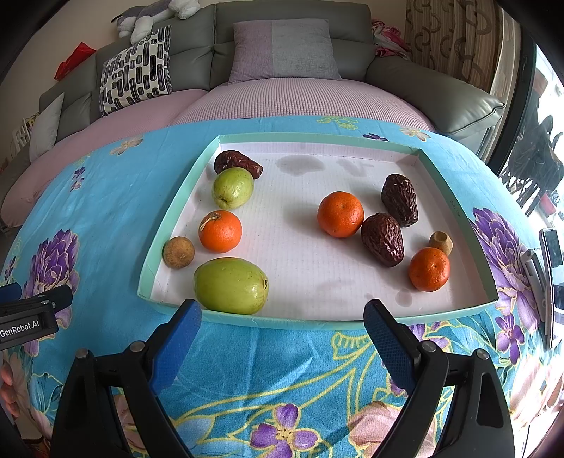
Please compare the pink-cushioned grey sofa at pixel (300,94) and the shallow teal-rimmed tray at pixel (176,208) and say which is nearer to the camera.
the shallow teal-rimmed tray

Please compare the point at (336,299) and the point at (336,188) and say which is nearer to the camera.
the point at (336,299)

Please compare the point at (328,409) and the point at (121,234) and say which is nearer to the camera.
the point at (328,409)

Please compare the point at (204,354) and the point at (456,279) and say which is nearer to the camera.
the point at (204,354)

